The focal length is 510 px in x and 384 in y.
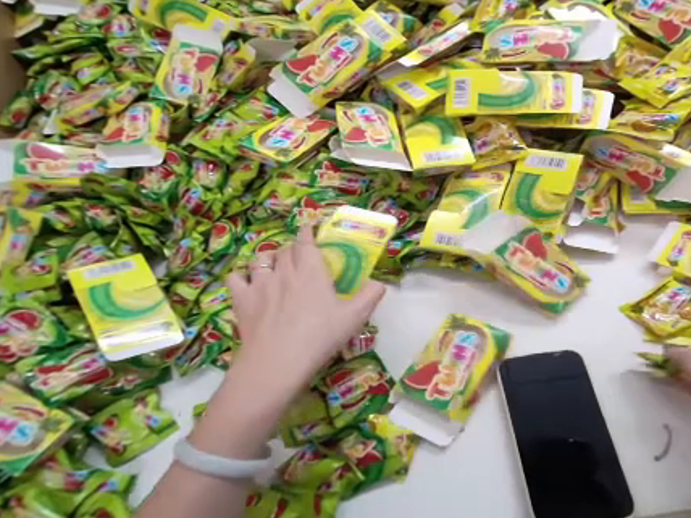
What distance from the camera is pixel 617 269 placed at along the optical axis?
43.4 centimetres

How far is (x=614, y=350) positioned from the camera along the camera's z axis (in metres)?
0.401

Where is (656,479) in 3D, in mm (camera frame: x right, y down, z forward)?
(224, 212, 355)

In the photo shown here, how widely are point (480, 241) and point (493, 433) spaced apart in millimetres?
196

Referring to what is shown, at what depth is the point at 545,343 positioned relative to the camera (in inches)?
16.60

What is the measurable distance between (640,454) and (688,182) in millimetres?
291

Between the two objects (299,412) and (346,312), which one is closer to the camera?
(346,312)

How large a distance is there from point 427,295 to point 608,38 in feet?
1.146

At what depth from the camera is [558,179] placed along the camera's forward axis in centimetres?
40.9

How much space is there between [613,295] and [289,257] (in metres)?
0.281

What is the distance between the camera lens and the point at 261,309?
37.8cm

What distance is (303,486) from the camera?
1.352ft

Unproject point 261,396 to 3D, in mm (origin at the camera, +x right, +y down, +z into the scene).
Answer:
(-48, 112, 353)

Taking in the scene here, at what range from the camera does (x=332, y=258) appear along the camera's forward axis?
424mm

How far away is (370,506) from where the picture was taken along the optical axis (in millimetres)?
412

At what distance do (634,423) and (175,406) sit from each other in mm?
371

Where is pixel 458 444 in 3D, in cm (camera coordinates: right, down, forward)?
(9.0, 18.8, 40.7)

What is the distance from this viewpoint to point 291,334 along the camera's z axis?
0.361m

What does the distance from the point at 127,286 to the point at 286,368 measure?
8.44 inches
